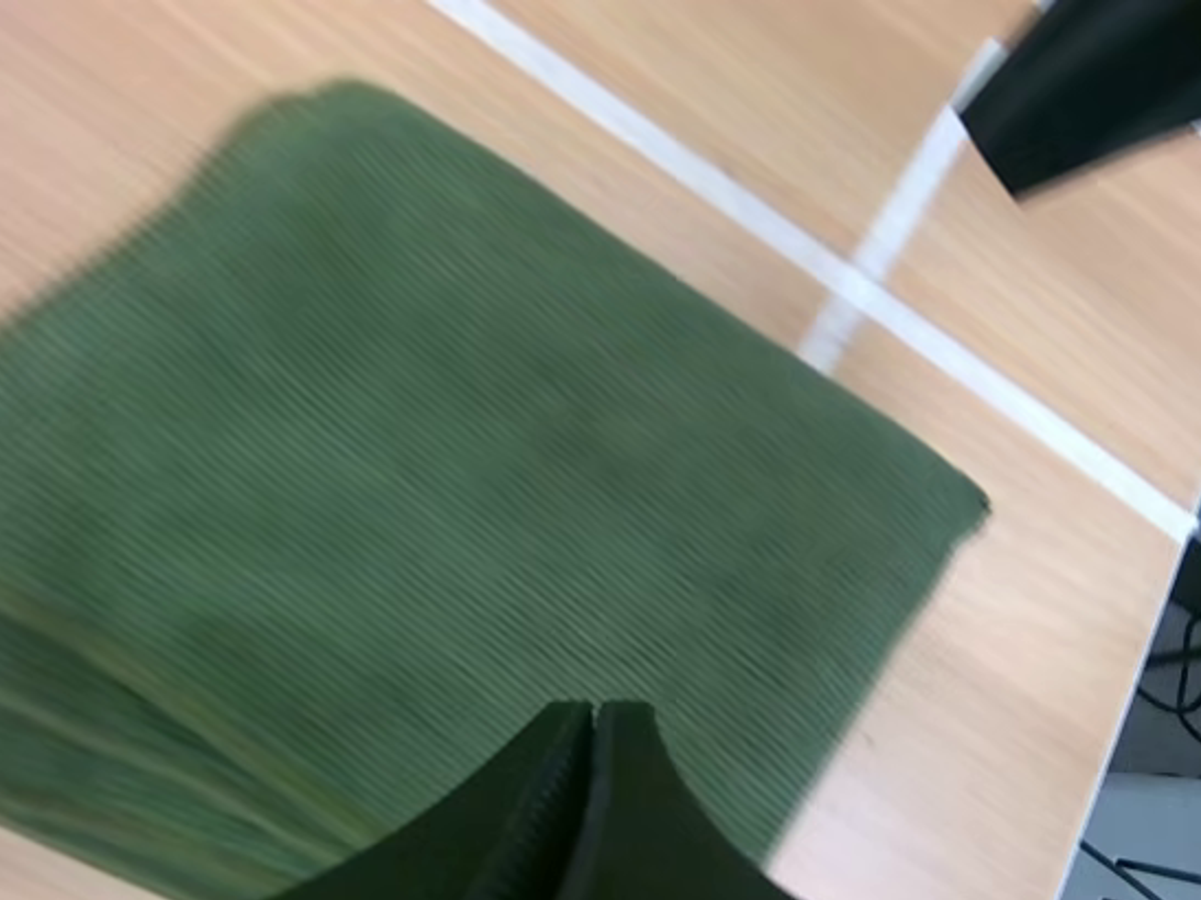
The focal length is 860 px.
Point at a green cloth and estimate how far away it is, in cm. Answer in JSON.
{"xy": [372, 462], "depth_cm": 20.0}
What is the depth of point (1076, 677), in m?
0.271
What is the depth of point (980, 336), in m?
0.287
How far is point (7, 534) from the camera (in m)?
0.180
